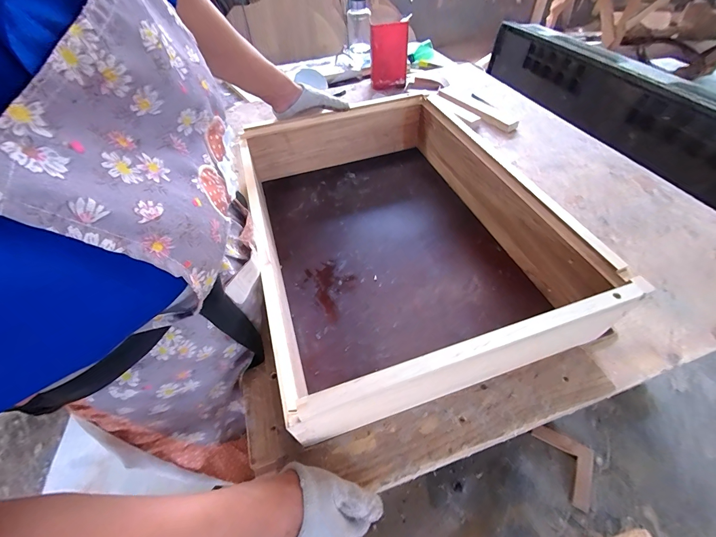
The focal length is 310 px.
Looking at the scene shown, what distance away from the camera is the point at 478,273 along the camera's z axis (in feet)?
1.65

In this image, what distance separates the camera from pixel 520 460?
37.56 inches

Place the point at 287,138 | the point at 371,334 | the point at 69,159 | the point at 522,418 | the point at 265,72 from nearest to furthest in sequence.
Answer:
1. the point at 69,159
2. the point at 522,418
3. the point at 371,334
4. the point at 265,72
5. the point at 287,138

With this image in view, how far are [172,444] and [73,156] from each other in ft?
1.09

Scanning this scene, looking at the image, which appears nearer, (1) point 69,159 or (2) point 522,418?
(1) point 69,159

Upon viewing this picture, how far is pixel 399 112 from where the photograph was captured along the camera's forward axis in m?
0.67

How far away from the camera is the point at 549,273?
1.471 ft

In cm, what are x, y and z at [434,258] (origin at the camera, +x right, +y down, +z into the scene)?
(13.0, -1.8, 53.0)

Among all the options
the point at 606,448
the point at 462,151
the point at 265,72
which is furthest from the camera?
the point at 606,448

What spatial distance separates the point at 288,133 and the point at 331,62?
2.412ft

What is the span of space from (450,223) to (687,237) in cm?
39.8

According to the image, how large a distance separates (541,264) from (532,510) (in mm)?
851

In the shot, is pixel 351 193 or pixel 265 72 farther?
pixel 351 193

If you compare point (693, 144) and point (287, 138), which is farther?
point (693, 144)

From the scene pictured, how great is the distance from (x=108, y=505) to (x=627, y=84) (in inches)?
51.70

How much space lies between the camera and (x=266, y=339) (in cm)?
42.6

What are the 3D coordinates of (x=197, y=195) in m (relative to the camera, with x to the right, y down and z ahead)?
(-0.112, -0.051, 0.217)

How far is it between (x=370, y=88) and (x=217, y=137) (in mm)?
867

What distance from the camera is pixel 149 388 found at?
0.31 meters

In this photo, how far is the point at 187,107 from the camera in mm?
217

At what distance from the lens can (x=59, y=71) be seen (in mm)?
144

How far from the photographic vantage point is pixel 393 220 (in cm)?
59.0

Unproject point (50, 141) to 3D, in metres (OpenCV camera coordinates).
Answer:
(-0.143, -0.059, 0.146)
